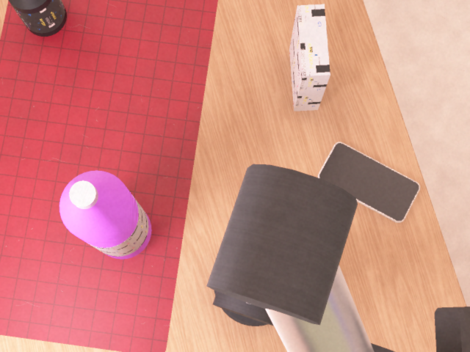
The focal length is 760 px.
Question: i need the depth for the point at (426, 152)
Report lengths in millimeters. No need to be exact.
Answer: 1911 millimeters

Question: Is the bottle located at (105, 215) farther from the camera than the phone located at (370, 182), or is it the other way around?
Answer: the phone

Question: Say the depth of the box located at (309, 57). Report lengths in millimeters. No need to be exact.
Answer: 1051 millimeters

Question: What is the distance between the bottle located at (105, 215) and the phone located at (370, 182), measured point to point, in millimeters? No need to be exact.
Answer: 454 millimeters

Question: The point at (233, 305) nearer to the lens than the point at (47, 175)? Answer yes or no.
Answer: yes

